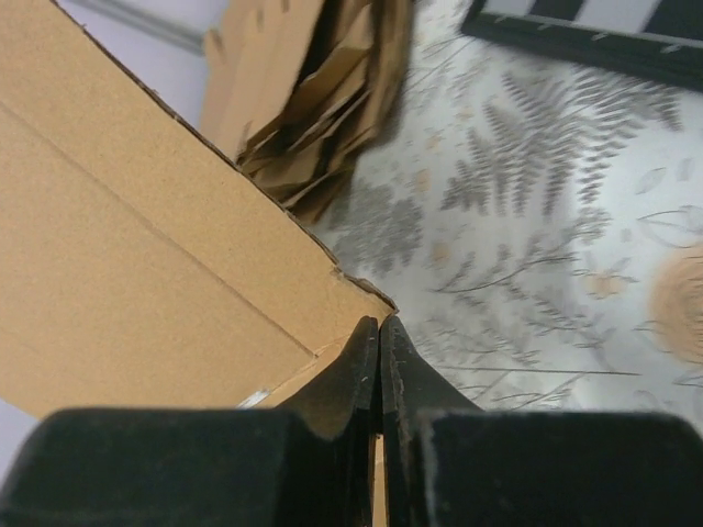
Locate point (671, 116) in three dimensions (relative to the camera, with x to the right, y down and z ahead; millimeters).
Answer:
(133, -61, 188)

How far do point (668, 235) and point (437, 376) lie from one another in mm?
144

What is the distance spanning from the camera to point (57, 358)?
206 mm

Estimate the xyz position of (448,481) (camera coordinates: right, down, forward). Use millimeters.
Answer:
(6, 14, 30)

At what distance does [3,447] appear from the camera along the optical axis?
0.723 metres

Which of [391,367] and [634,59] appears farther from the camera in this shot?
[634,59]

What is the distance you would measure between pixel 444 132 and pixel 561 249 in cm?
12.8

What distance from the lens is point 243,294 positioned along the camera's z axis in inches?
6.71

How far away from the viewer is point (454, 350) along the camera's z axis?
0.880 feet

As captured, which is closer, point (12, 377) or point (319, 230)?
point (12, 377)

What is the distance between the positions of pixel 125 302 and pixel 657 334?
20.5 centimetres

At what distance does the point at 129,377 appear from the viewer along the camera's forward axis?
0.678 ft

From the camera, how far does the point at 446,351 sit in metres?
0.273

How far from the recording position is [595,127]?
0.216m

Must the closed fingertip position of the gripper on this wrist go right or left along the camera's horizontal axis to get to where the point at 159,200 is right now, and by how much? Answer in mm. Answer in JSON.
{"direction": "left", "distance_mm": 70}

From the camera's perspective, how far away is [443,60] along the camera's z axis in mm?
328

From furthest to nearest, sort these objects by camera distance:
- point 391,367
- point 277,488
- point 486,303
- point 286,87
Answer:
point 286,87, point 486,303, point 391,367, point 277,488

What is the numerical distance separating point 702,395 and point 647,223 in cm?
7.0

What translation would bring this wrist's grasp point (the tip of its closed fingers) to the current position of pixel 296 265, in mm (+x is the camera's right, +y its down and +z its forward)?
(-27, -19, 10)

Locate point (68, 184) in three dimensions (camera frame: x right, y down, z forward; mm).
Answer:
(-89, -25, 156)

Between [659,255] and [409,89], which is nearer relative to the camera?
[659,255]

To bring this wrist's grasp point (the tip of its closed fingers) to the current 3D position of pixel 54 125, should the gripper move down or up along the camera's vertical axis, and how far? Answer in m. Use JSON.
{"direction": "up", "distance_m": 0.060}

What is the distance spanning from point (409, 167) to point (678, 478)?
1.052 ft

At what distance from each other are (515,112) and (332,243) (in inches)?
7.85

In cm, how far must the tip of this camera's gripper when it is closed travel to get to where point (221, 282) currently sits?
6.0

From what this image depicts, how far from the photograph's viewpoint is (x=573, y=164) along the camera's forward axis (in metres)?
0.224

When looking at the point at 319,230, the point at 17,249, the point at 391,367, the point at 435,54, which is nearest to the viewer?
the point at 391,367
